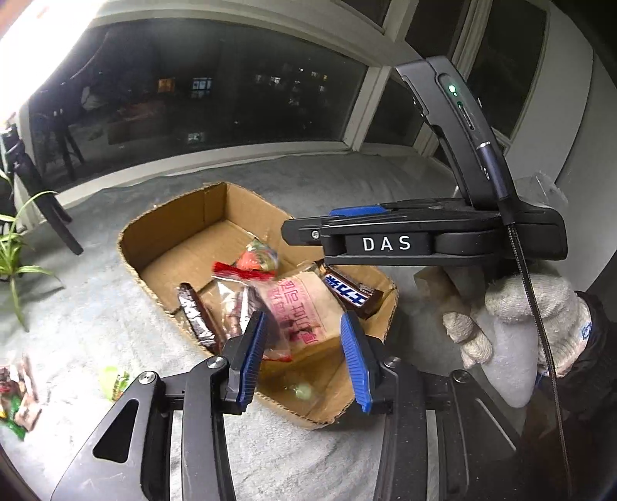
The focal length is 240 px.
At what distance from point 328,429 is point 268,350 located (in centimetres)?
10.3

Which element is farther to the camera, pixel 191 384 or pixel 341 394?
pixel 341 394

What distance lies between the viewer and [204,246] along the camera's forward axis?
0.923 feet

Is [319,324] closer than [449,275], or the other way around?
[449,275]

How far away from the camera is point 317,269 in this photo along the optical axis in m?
0.256

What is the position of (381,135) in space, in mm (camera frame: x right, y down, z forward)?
(326, -507, 875)

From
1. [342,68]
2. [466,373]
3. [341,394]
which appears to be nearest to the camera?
[466,373]

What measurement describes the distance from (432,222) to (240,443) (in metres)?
0.208

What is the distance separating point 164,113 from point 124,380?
428 mm

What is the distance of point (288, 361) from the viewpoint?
17.1cm

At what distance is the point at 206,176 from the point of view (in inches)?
16.08

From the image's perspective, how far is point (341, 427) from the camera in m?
0.176

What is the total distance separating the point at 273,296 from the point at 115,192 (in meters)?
0.356

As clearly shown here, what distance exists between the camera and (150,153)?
1.186ft

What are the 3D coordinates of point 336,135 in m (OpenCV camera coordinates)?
(0.107, -0.399, 0.708)

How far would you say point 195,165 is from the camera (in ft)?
1.377

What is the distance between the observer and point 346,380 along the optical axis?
7.27 inches

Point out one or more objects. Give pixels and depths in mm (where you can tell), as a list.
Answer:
- wrapped bread slice (304, 304): 216 mm
- cardboard box (173, 215): 248 mm
- green packet (114, 381)
- small green candy (303, 390): 185 mm
- colourful egg-shaped snack (256, 258): 235 mm
